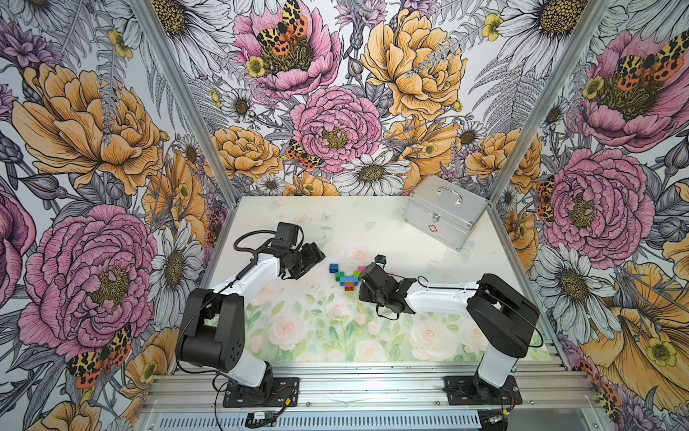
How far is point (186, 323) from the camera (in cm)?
45.9
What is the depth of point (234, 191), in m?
1.247
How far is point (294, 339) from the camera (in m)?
0.851
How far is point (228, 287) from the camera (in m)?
0.503
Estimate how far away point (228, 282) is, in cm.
52.2
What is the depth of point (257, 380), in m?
0.630
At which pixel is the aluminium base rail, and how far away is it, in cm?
(160, 384), 79.7 cm
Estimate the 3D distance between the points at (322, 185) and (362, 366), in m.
0.745
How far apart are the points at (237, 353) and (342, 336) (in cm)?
43.1
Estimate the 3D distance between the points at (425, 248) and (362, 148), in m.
0.466
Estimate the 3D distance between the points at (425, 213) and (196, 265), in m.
0.867
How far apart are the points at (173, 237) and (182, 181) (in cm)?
19.1
